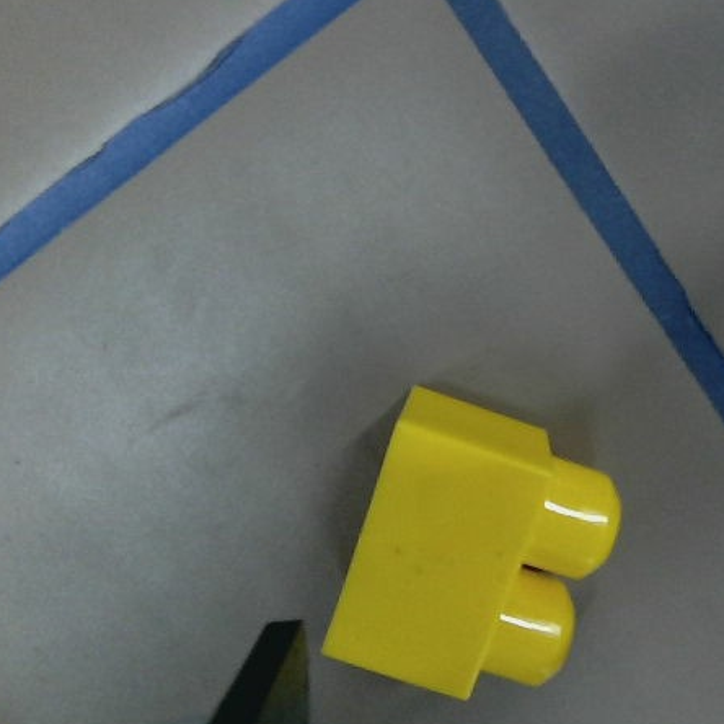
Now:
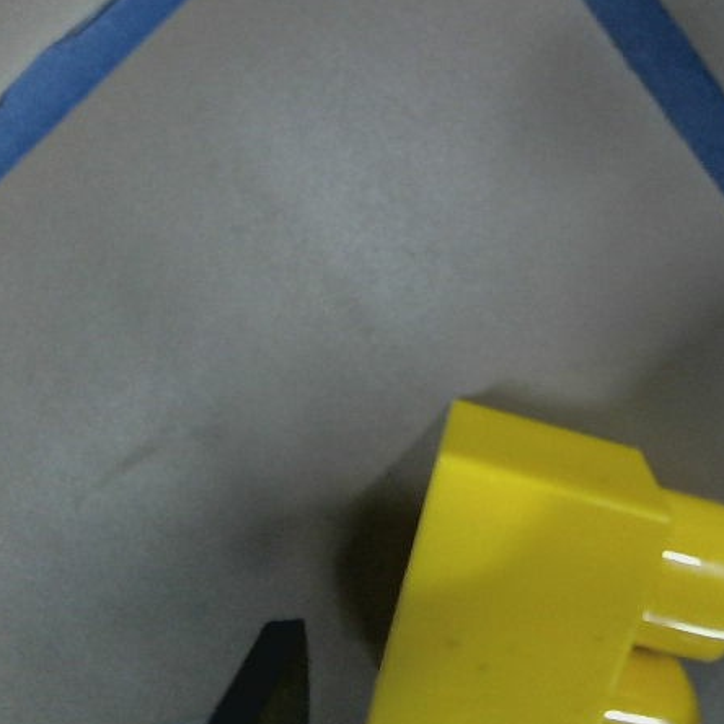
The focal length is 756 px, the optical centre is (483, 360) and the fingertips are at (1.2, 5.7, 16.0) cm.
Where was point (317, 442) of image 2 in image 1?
[312, 408]
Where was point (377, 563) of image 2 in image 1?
[352, 497]
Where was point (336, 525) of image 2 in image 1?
[324, 469]
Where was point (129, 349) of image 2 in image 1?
[179, 333]
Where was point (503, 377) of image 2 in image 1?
[452, 374]
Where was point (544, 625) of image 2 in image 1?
[463, 543]
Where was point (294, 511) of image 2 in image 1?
[292, 457]
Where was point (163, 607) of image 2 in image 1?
[189, 524]
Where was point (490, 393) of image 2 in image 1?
[441, 384]
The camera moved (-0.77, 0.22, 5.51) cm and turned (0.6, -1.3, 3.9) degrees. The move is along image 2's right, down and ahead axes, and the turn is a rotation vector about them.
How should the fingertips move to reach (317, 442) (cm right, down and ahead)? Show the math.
Match in image 1: (312, 408)
Lens distortion: small
Corrected for the turn = (312, 408) rotated by (-0.6, 1.3, -3.9) degrees = (334, 427)
Parallax in x = 334 − 317 = 17 px
Pixels from centre = 334 − 483 = -149 px
Depth = (focal length × move right − pixels from centre × move ahead) ÷ parallax = (756 × (-0.77) − (-149) × 5.51) ÷ 17 = (-582.12 − (-820.99)) ÷ 17 = 238.87 ÷ 17 = 14.1 cm
Right of the camera = (x − centre x) × depth ÷ focal length = (317 − 483) × 14.1 ÷ 756 = -3.1 cm
Down from the camera = (y − centre y) × depth ÷ focal length = (442 − 360) × 14.1 ÷ 756 = 1.5 cm
From the fingertips = (right, down, depth) − fingertips = (-3.1, 1.5, 14.1) − (1.2, 5.7, 16.0) = (-4.3, -4.2, -1.9) cm
Would closing now pinch that exact spot? no
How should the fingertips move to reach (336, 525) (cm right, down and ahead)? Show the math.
Match in image 1: (324, 469)
Lens distortion: small
Corrected for the turn = (324, 469) rotated by (-0.6, 1.3, -3.9) degrees = (350, 487)
Parallax in y = 487 − 525 = -38 px
Pixels from centre = 487 − 360 = 127 px
Depth = (focal length × move down − pixels from centre × move ahead) ÷ parallax = (756 × 0.22 − 127 × 5.51) ÷ (-38) = (166.32 − 699.77) ÷ (-38) = -533.45 ÷ (-38) = 14.0 cm
Right of the camera = (x − centre x) × depth ÷ focal length = (336 − 483) × 14.0 ÷ 756 = -2.7 cm
Down from the camera = (y − centre y) × depth ÷ focal length = (525 − 360) × 14.0 ÷ 756 = 3.1 cm
From the fingertips = (right, down, depth) − fingertips = (-2.7, 3.1, 14.0) − (1.2, 5.7, 16.0) = (-3.9, -2.6, -2.0) cm
Would closing now pinch that exact spot? no
